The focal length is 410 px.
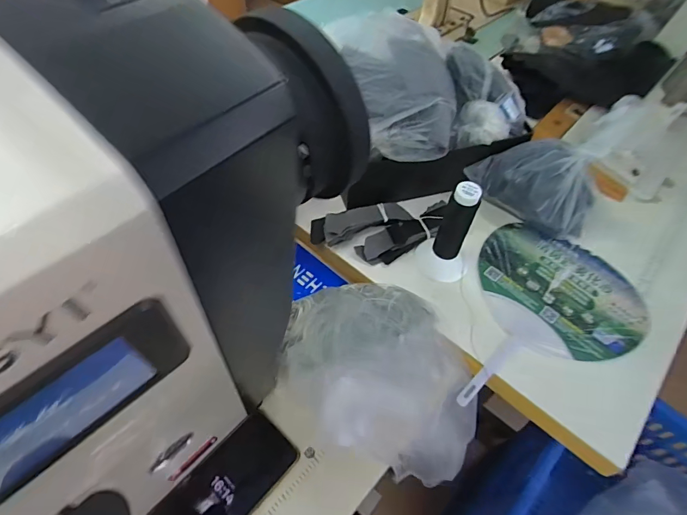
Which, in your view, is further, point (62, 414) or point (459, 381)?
point (459, 381)

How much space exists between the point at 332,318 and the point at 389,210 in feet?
0.696

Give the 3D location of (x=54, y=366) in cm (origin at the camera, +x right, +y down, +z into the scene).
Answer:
(-10.8, 4.0, 15.2)

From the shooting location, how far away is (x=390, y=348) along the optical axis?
0.464m

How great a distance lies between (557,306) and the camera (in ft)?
1.768

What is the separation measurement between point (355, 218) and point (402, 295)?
0.140 metres

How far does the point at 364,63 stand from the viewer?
0.516m

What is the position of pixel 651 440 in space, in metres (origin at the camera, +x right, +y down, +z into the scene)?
(0.570, 0.338, 0.754)

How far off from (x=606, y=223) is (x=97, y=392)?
738 millimetres

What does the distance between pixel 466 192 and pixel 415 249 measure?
0.141m

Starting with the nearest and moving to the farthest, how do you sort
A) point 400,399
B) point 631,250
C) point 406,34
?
1. point 400,399
2. point 406,34
3. point 631,250

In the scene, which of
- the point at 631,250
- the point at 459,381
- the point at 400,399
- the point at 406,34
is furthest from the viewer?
the point at 631,250

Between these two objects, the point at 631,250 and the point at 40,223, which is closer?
the point at 40,223

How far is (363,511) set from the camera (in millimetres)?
1015

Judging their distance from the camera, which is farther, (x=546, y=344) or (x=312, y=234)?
(x=312, y=234)

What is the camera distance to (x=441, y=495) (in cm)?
101.1

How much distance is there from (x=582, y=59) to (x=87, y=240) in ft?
3.299

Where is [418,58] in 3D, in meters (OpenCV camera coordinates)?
(0.101, -0.266, 0.546)

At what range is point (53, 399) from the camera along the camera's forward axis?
0.549 feet

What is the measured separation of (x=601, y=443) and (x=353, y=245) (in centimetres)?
61.4

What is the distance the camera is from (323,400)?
0.428m

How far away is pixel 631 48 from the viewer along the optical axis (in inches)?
32.95

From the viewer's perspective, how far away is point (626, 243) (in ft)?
2.049
